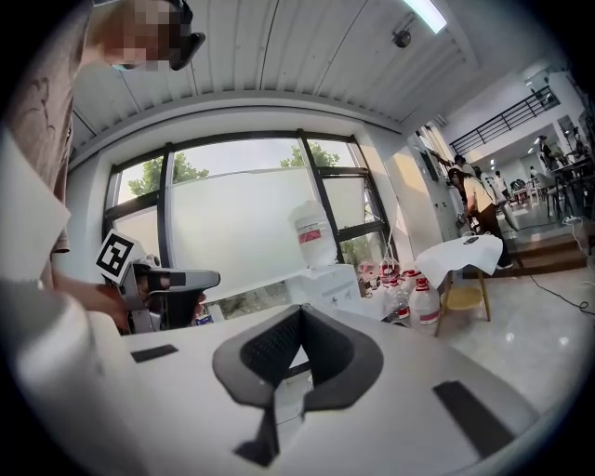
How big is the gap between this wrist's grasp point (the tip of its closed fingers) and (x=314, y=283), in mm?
756

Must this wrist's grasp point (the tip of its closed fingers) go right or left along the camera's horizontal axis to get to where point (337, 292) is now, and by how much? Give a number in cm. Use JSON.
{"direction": "right", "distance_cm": 23.4}

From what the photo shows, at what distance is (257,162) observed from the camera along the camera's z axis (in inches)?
59.36

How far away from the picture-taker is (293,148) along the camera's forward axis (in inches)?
66.16

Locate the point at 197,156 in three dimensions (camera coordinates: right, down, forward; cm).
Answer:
(-121.8, -93.9, 131.3)

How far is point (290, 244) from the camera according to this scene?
4.820 feet

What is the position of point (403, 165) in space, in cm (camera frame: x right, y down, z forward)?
(123.4, -86.5, 138.6)

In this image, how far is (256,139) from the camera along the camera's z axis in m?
1.552

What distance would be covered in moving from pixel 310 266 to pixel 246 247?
0.717 m

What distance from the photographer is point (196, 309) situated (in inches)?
7.23

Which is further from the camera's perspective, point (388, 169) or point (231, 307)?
point (388, 169)

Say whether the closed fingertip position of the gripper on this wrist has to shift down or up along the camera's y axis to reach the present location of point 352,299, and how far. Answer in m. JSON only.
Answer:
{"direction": "down", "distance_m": 0.372}

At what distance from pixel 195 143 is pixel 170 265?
1.411 meters

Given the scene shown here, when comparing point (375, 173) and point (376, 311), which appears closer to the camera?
point (376, 311)

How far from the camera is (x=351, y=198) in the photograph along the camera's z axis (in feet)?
6.144

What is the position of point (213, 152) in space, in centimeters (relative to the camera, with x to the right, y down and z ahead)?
(-104.2, -100.3, 137.4)

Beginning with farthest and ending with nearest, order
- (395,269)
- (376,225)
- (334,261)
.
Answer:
(376,225)
(395,269)
(334,261)

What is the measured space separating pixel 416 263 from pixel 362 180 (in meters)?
1.467

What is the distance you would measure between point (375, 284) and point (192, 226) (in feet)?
6.393

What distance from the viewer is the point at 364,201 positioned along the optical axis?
6.624ft

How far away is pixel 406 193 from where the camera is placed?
1.452 metres

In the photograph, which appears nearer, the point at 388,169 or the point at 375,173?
the point at 388,169

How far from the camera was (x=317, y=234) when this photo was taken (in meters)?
0.899

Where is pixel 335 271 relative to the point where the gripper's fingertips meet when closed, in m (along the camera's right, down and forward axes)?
(0.219, 0.168, 0.743)

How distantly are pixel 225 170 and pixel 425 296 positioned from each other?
7.412 ft

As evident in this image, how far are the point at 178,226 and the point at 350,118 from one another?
2615mm

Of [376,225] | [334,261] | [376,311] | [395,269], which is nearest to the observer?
[334,261]
